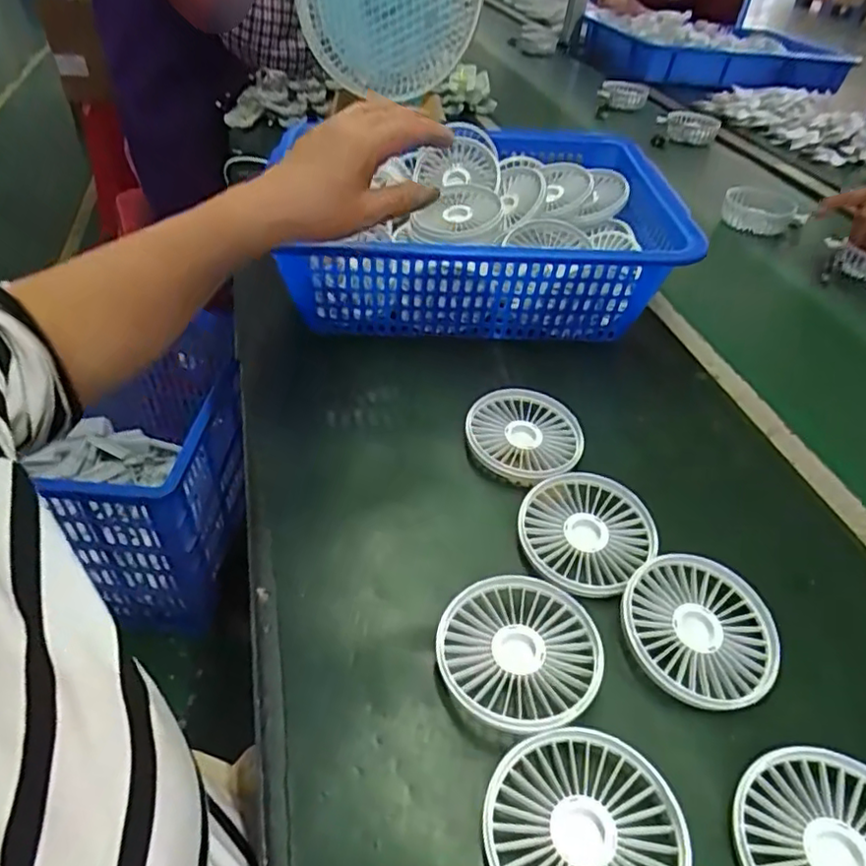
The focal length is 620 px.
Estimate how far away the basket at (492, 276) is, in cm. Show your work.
Edge pixels: (277, 250), (698, 262)
Actual span: about 40.8 cm
Span in the image = sqrt((698 - 277)^2 + (262 - 250)^2) = 421 px
Depth = focal length * actual span / span in the image = 620 * 40.8 / 421 = 60.1 cm
